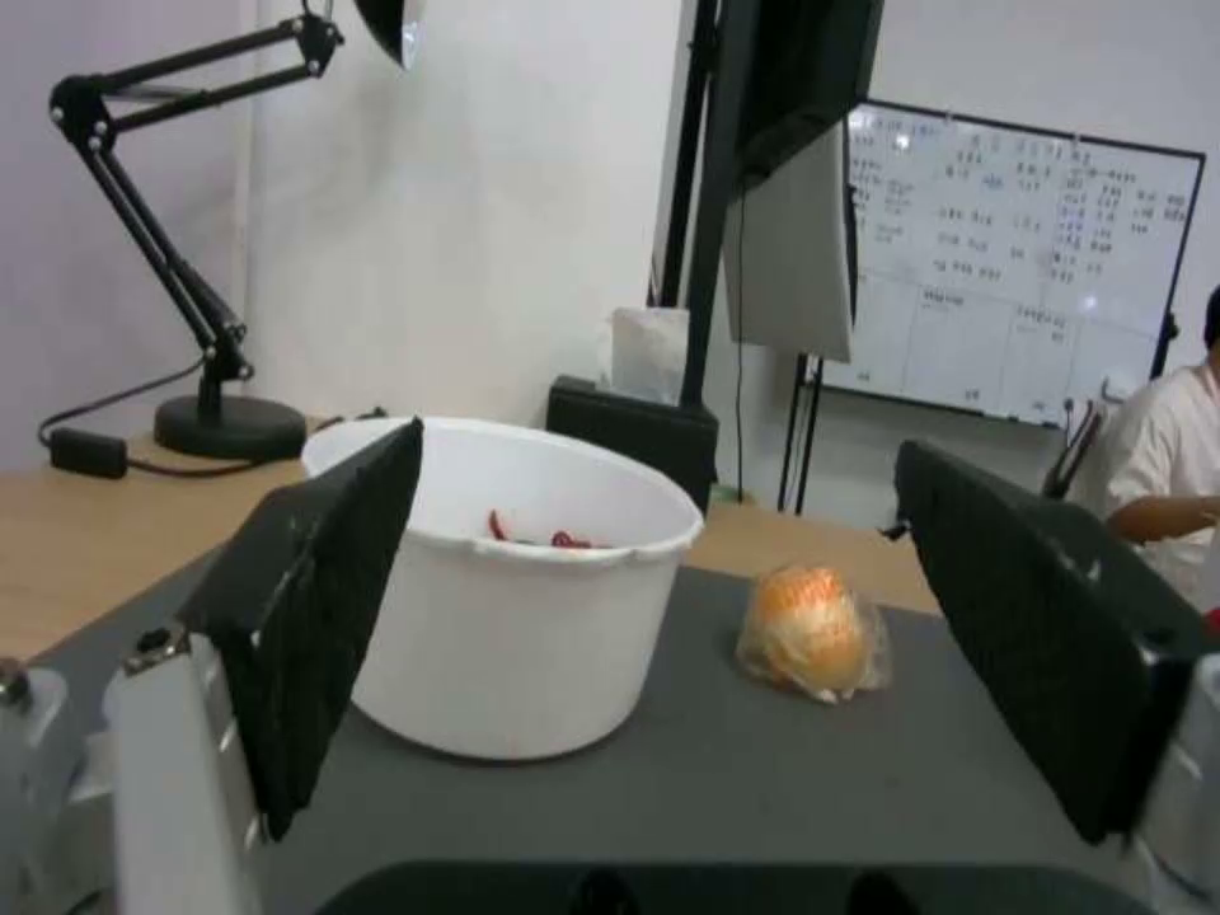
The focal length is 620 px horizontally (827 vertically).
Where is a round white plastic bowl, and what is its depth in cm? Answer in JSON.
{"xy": [510, 650], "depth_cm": 28.8}
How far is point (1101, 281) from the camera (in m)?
2.764
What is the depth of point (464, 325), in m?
0.829
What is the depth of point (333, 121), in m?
0.798
